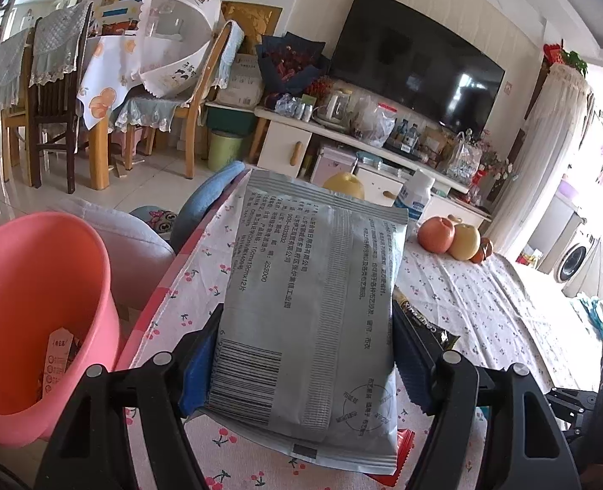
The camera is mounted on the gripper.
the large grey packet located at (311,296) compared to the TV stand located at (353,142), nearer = The large grey packet
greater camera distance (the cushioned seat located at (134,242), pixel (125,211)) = Pixel (125,211)
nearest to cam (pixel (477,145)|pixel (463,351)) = Pixel (463,351)
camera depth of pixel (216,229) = 12.9 in
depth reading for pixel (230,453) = 5.1 in
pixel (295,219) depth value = 4.9 in
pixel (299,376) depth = 3.5 in
